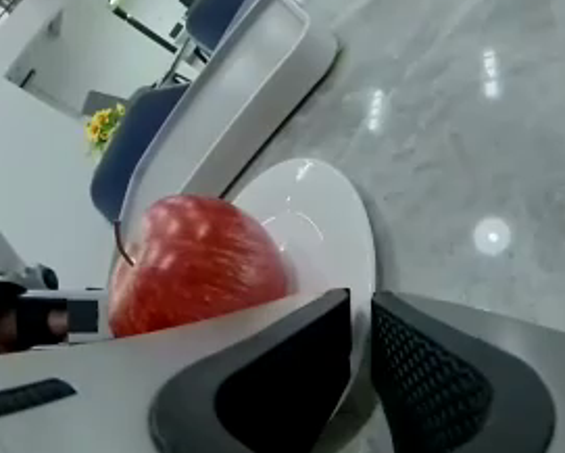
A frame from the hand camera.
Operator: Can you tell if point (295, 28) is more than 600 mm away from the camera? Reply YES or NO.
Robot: NO
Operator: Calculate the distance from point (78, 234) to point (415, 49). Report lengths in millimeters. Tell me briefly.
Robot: A string stretched from point (78, 234) to point (415, 49) would measure 2808 mm.
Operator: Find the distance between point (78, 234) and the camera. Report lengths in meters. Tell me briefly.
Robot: The range from the camera to point (78, 234) is 2.404 m.
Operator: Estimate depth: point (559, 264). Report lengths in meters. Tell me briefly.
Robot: The z-distance from the camera to point (559, 264) is 0.073 m.
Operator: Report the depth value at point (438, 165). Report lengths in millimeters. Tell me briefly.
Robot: Measured from the camera, point (438, 165) is 117 mm away.
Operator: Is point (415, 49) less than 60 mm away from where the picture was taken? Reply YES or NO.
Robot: NO
